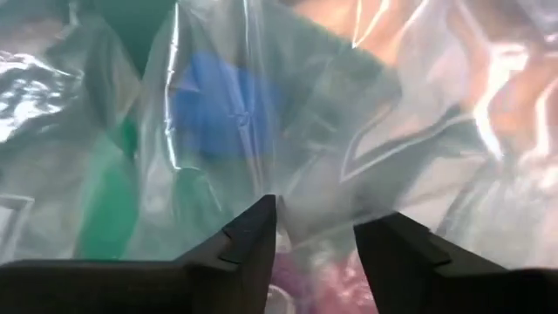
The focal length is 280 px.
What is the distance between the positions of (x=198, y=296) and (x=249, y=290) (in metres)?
0.031

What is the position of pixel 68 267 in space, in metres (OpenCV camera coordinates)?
(-0.027, 0.014, 0.036)

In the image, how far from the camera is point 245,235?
0.233 feet

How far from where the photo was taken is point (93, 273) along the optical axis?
3.5 centimetres

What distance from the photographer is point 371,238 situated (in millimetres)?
85

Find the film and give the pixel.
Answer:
(393, 113)

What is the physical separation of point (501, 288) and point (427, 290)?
0.020 m

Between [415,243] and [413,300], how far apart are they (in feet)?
0.040

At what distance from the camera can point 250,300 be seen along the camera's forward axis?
0.069 meters

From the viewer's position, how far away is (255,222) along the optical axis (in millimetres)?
79

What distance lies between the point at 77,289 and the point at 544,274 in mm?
58

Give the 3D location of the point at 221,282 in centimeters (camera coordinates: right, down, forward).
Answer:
(-1.0, 2.1, 4.9)

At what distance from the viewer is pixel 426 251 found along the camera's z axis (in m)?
0.062

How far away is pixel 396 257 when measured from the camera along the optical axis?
0.070 m

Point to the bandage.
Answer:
(221, 104)

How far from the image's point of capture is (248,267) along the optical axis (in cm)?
6.4
